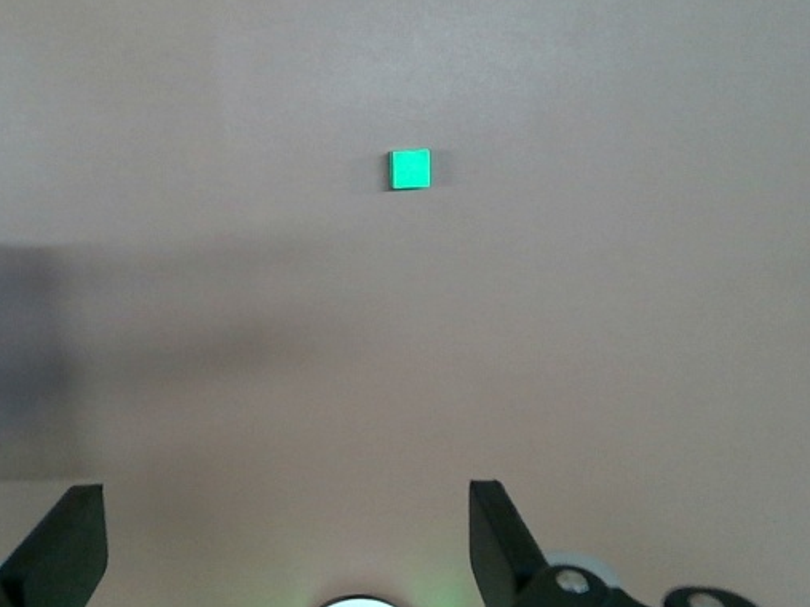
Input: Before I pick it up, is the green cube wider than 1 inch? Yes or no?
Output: yes
